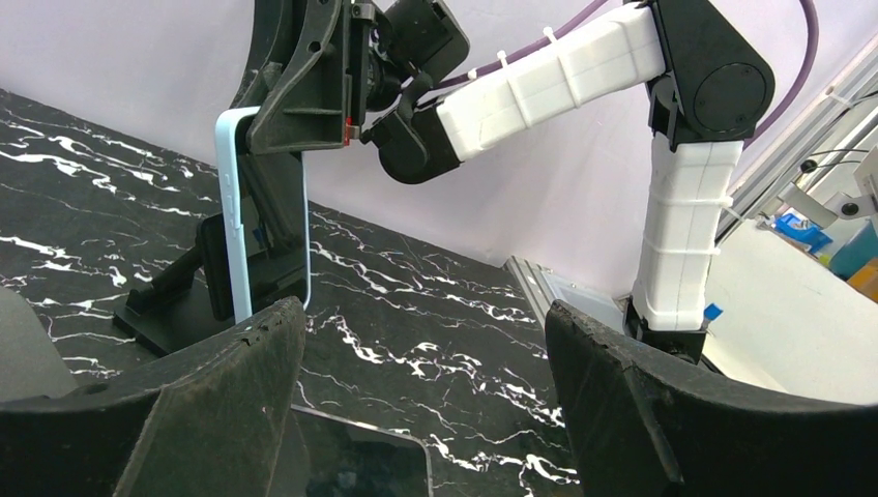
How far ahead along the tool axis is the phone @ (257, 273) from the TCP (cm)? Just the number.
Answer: 8.8
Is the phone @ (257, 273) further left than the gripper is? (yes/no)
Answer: Yes.
